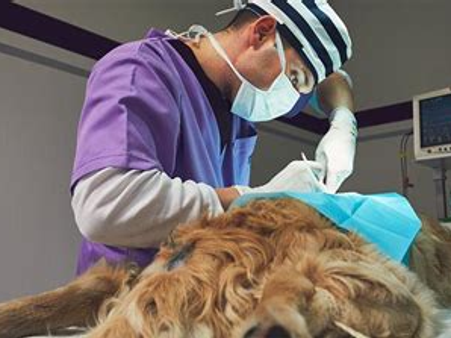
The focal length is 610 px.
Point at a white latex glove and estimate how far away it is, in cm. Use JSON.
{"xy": [292, 179], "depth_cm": 132.7}
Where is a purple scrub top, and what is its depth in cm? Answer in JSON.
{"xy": [153, 128], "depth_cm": 115.9}
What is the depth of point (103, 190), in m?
1.019
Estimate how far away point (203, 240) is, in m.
0.996
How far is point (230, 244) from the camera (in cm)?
97.8
